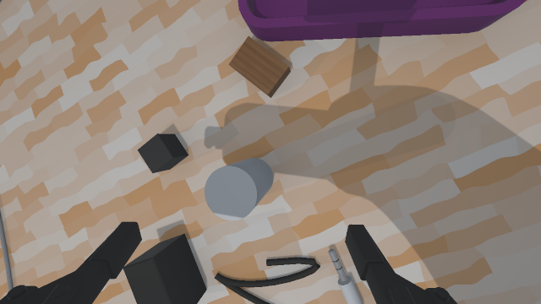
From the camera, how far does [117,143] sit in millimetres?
251

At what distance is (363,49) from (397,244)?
17.6 centimetres

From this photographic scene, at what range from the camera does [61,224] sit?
273 millimetres

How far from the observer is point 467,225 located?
7.51 inches

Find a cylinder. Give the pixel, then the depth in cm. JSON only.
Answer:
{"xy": [237, 187], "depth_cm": 15.9}

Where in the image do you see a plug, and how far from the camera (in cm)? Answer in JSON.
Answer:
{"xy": [345, 281], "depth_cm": 20.4}

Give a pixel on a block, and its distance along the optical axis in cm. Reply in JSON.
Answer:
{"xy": [259, 67], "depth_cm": 19.9}

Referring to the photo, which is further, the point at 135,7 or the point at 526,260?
the point at 135,7

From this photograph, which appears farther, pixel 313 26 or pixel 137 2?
pixel 137 2

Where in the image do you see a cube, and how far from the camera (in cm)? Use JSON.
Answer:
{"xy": [162, 152], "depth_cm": 21.0}

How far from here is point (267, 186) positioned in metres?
0.192

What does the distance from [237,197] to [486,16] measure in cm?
21.4

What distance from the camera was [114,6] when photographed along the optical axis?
24.0 cm

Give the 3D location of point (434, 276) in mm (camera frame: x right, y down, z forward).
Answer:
(144, 109, 198)

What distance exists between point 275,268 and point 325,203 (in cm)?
8.3

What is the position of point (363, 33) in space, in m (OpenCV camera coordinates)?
(0.078, -0.099, 0.188)

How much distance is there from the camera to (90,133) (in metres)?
0.257

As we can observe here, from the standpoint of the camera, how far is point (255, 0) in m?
0.209

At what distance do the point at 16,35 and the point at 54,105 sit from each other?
9.7 centimetres

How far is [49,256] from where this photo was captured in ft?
0.919
